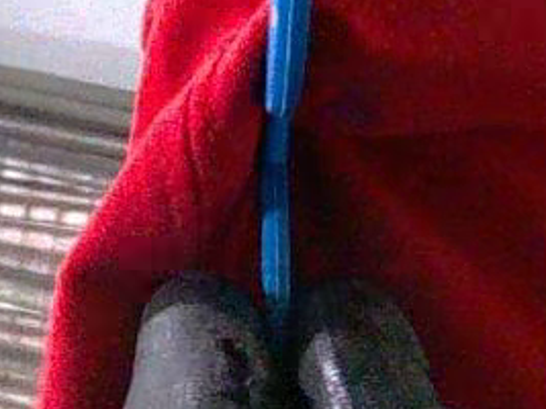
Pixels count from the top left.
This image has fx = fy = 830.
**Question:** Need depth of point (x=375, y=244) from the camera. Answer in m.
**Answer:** Roughly 0.107 m.

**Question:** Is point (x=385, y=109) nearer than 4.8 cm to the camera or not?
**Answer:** No.

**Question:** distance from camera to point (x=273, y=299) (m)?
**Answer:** It's roughly 0.090 m from the lens.

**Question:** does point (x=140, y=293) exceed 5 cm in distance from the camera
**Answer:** Yes.

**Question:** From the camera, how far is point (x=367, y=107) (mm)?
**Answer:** The depth is 103 mm.

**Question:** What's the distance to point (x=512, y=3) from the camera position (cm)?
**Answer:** 11.0 cm, roughly.

